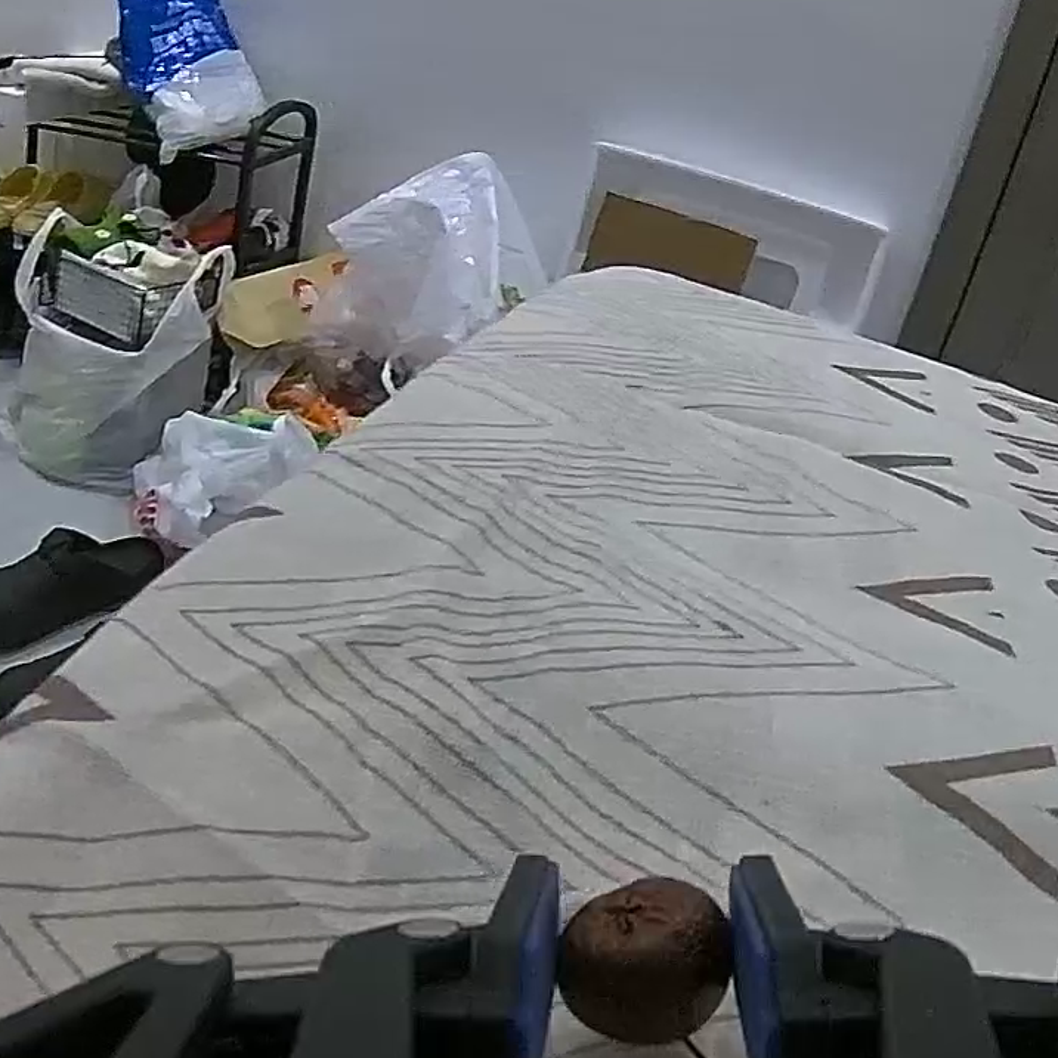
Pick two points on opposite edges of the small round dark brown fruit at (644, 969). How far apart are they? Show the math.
True size ≈ 2.1 cm
Edge pixels: (644, 878), (644, 1045)
Size in the image = 1045 − 878 = 167 px
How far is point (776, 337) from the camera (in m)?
0.45
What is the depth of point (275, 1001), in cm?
9.2
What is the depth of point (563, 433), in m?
0.33
